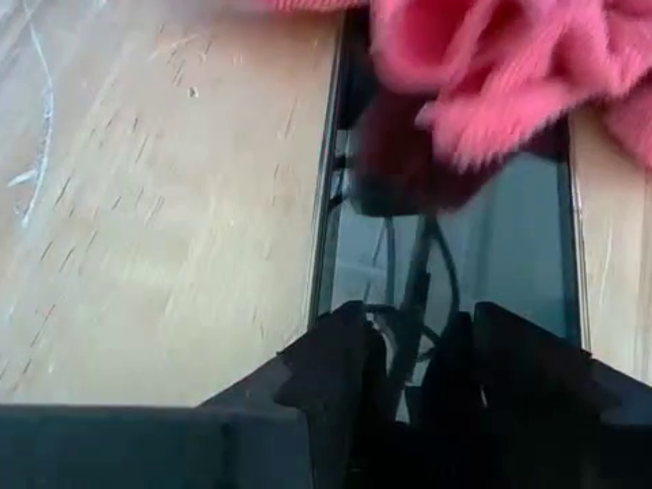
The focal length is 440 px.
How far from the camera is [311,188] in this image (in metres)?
0.13

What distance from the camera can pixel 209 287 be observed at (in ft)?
0.41

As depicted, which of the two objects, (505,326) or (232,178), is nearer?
(505,326)

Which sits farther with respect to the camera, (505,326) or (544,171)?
(544,171)

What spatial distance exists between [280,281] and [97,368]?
53 mm

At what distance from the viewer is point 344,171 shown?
0.13 metres

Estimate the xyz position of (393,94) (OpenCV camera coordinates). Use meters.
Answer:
(0.022, -0.049, 0.141)

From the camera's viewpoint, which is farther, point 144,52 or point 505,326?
point 144,52

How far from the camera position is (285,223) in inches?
5.09

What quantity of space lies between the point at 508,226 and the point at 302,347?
0.265 feet

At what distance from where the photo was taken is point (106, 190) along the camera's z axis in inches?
5.24

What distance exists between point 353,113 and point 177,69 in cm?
5.6

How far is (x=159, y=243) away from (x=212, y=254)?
0.050 feet

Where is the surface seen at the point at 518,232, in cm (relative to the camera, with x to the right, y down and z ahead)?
(5.9, -0.4, 13.0)

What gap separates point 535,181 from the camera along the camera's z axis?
0.448 ft

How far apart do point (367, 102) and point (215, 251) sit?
66 millimetres

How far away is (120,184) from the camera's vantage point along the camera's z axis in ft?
0.44

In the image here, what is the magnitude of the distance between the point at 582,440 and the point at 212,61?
5.48 inches

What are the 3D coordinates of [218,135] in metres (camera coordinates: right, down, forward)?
(-0.032, -0.033, 0.136)

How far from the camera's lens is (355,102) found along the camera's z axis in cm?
14.0

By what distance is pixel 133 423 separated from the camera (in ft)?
0.13
